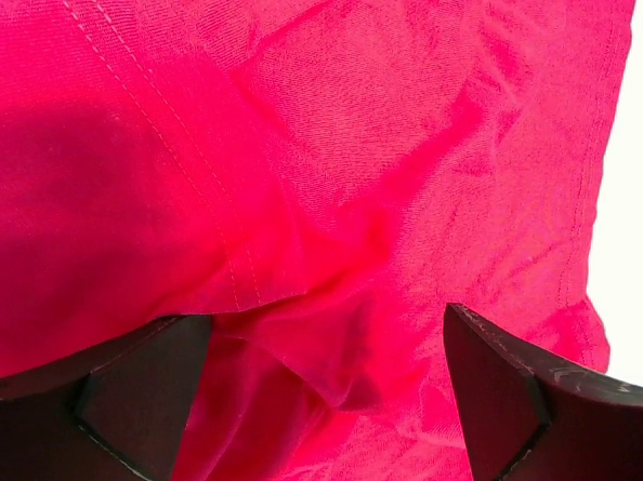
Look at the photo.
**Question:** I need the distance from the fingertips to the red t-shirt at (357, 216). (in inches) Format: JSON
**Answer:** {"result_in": 1.6}

